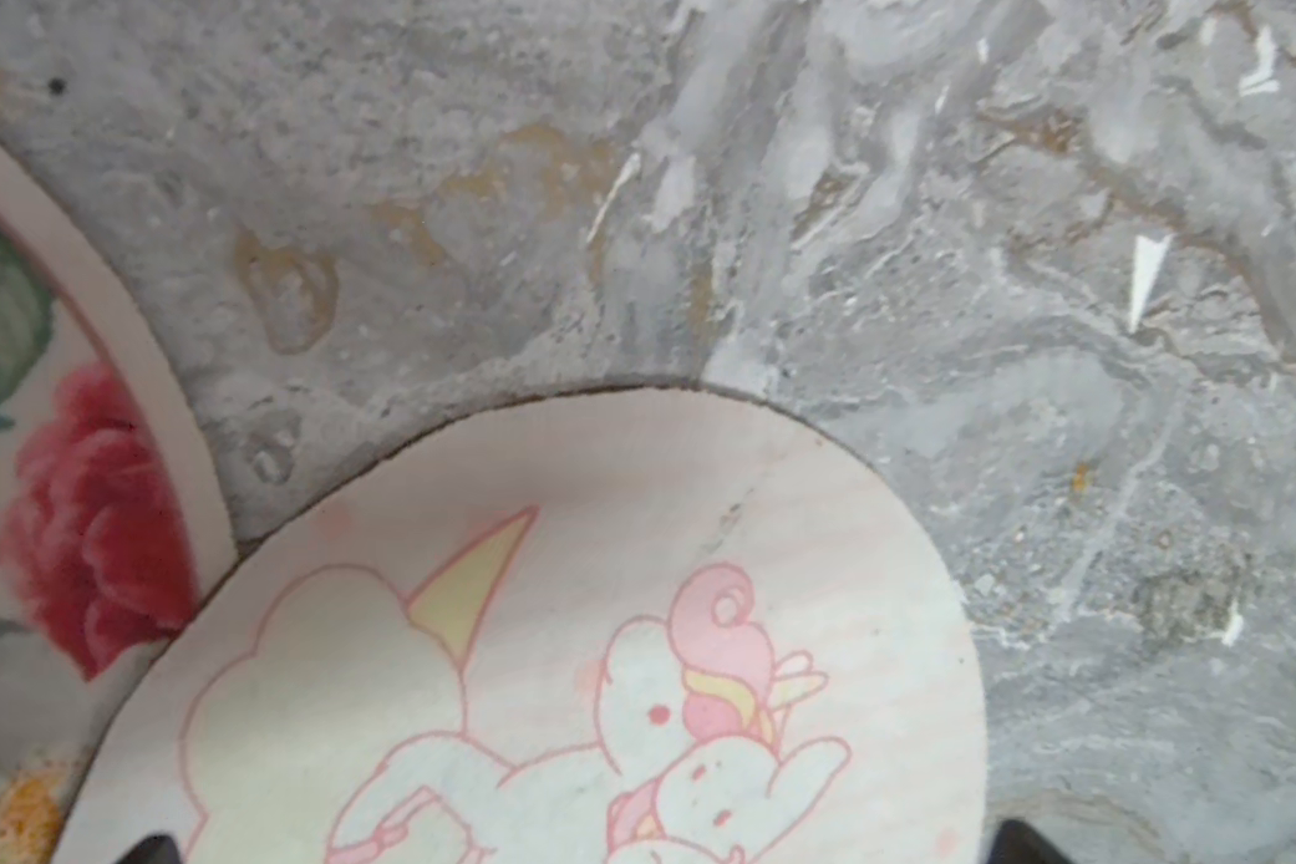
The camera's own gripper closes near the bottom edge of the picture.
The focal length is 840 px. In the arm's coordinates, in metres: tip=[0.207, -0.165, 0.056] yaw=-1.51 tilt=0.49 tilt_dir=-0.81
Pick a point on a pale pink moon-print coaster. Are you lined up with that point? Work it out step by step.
Pale pink moon-print coaster: pixel (552, 752)
Going straight down, the gripper lands at: (490, 674)
Gap right in the image ~ 0.010 m
Gap up in the image ~ -0.016 m
Image right, in the arm's axes = (cos(yaw), sin(yaw)) = (cos(-1.51), sin(-1.51)) = (0.061, -0.998)
Image up, in the arm's axes = (-sin(yaw), cos(yaw)) = (0.998, 0.061)
Move = gap right * image right + gap up * image up = 0.010 * (0.061, -0.998) + (-0.016) * (0.998, 0.061) = (-0.015, -0.011) m
New position = tip + move = (0.207, -0.165) + (-0.015, -0.011) = (0.192, -0.176) m
Length of the move = sqrt((-0.015)**2 + (-0.011)**2) = 0.019 m
Lined up (within 0.02 m)? 0.019 < 0.02, so yes
